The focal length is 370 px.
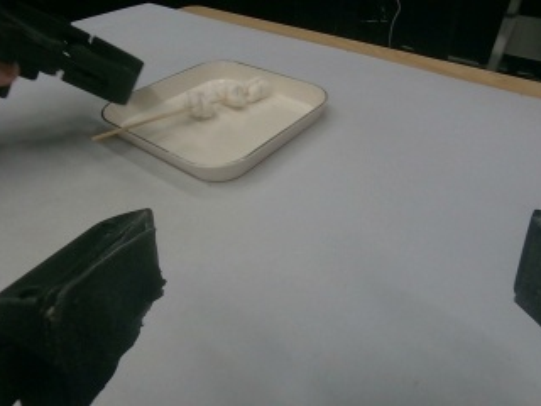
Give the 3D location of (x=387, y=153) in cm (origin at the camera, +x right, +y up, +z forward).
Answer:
(9.1, 3.9, 27.8)

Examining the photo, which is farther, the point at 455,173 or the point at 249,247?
the point at 455,173

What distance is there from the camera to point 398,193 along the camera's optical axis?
0.242 metres

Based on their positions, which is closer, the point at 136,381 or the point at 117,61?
the point at 136,381

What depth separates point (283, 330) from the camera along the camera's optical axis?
17.3 cm

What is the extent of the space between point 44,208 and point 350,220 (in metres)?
0.198

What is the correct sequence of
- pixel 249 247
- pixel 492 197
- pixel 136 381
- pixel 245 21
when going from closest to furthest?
pixel 136 381
pixel 249 247
pixel 492 197
pixel 245 21

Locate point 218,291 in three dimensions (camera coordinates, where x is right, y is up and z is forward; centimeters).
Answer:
(-2.6, -4.6, 19.2)

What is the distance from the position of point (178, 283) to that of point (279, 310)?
5.7 cm

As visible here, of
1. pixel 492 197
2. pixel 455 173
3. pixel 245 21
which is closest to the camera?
pixel 492 197

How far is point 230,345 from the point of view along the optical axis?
17.0cm

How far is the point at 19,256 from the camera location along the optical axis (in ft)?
0.718

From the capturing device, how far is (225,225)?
0.229 metres

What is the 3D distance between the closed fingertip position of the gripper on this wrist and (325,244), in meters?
0.103

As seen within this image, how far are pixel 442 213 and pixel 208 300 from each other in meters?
0.151

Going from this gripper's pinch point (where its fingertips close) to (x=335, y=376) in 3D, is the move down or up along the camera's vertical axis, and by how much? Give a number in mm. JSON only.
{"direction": "down", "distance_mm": 68}

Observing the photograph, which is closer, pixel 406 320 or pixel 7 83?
pixel 406 320

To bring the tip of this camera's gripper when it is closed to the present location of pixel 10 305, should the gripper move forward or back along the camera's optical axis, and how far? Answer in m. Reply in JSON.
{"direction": "back", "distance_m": 0.055}

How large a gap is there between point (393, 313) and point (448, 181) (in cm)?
12.0

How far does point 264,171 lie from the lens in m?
0.267

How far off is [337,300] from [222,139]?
169mm

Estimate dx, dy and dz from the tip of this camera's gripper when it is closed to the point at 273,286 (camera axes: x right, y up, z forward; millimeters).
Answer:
(-16, -37, 81)

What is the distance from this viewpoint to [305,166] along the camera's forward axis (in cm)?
27.0

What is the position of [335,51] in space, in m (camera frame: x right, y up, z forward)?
(0.080, 0.186, 0.445)

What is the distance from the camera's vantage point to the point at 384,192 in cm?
24.4

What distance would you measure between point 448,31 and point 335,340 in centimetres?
178.4

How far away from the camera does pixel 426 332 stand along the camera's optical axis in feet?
0.548
